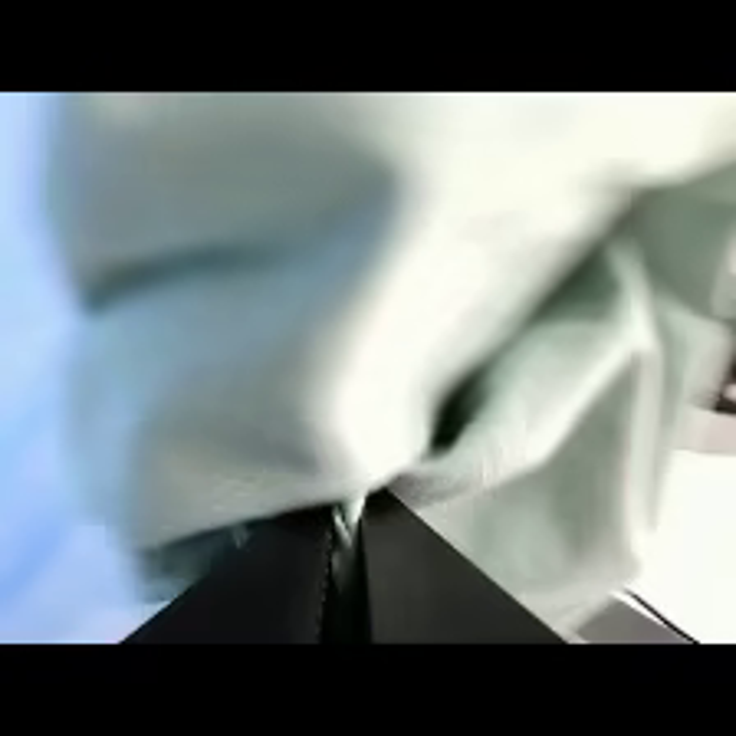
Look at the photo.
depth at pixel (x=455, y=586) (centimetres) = 11.5
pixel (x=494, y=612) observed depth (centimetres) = 10.7
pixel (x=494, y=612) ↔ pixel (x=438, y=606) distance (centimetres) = 0.8
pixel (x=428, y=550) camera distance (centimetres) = 12.7
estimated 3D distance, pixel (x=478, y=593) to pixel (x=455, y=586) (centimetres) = 0.4
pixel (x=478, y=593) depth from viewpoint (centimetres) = 11.3
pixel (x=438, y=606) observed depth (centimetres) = 11.1
